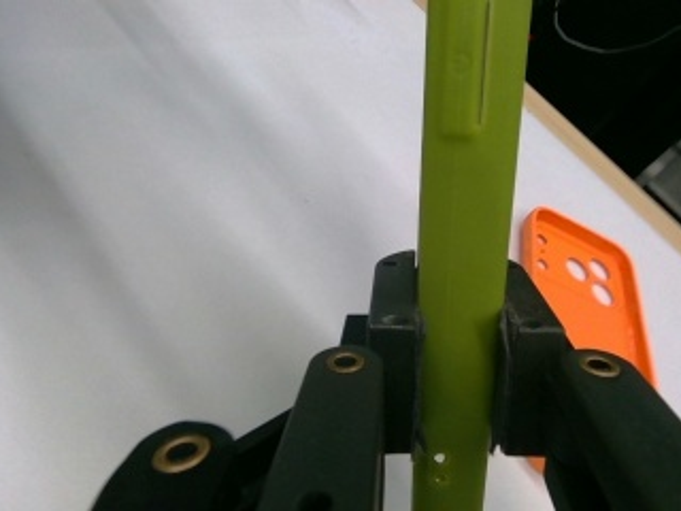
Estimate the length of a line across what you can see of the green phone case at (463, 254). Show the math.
Physical span ≈ 1.5 cm
Opposite edges: (417, 253), (507, 256)
Span in the image = sqrt((507 - 417)^2 + (256 - 253)^2) = 90 px
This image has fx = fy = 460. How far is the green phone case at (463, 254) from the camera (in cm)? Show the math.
Distance = focal length * physical span / span in the image = 460 * 1.5 / 90 = 7.7 cm
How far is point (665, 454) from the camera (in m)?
0.050
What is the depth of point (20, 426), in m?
0.123
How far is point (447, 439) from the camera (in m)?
0.085
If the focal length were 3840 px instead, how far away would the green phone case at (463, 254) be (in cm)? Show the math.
Distance = focal length * physical span / span in the image = 3840 * 1.5 / 90 = 64.0 cm
